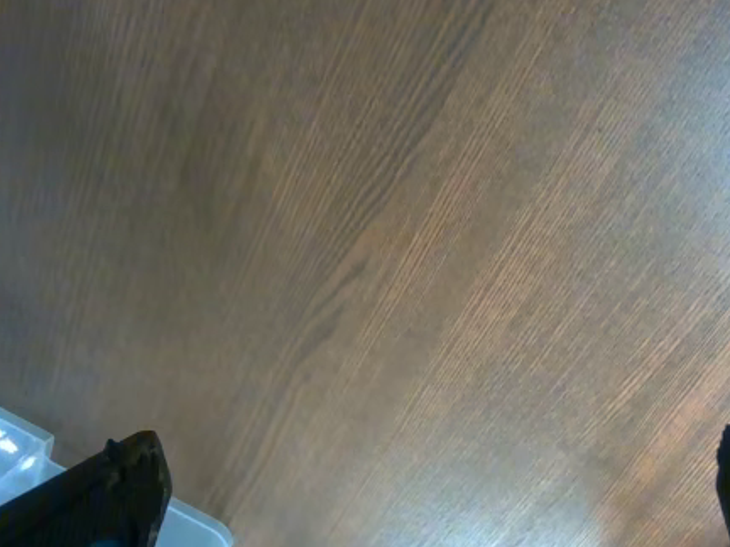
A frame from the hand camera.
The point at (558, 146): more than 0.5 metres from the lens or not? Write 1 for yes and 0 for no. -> 0
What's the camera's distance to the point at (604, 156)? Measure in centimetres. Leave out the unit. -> 29.0
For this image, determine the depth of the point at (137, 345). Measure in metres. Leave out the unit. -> 0.429
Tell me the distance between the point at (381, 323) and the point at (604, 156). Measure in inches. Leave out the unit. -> 6.8
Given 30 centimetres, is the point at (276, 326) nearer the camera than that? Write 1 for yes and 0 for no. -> 0
